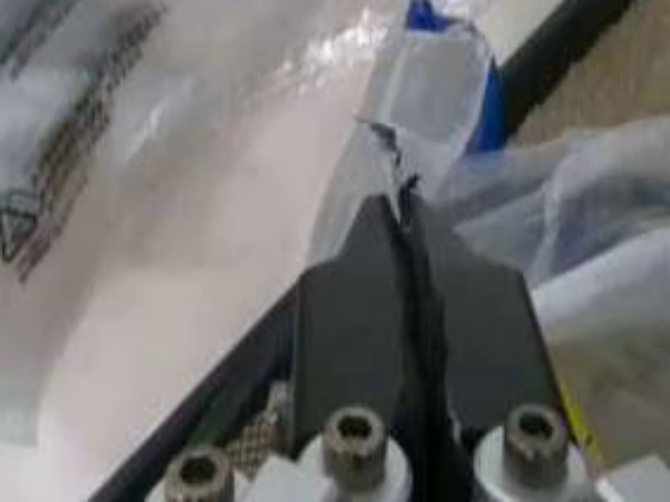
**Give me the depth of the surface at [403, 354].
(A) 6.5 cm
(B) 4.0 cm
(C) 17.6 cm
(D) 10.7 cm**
(D) 10.7 cm

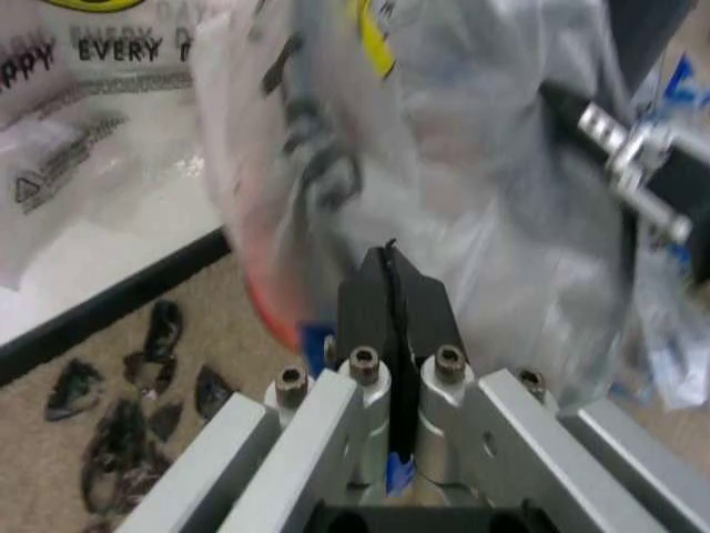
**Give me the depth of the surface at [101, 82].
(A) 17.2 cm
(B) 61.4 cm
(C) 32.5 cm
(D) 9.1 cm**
(C) 32.5 cm

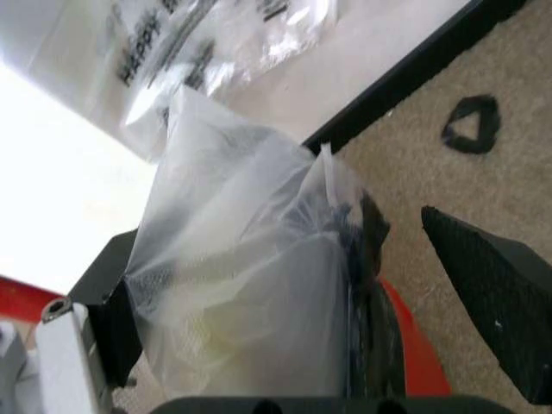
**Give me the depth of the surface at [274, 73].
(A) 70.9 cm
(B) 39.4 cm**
(B) 39.4 cm

